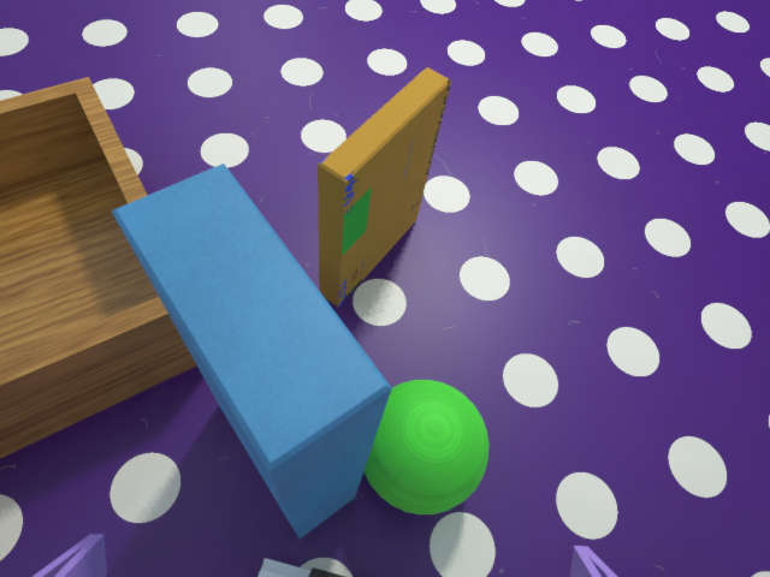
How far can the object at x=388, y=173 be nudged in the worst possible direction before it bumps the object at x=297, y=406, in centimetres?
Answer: ~3.8 cm
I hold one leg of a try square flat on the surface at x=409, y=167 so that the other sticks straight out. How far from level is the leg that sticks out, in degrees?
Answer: ~0 deg
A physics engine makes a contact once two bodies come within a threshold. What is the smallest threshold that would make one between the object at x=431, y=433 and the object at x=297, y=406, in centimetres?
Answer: ~0.4 cm
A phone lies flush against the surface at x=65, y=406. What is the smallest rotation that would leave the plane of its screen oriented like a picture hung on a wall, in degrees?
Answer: ~0 deg
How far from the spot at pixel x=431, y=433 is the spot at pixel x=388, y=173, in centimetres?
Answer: ~8.6 cm
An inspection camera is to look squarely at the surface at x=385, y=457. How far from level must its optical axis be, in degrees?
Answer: ~41 deg
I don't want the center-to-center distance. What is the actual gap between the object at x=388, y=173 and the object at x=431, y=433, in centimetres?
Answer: ~4.7 cm
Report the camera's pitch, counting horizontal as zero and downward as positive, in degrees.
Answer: ~60 deg
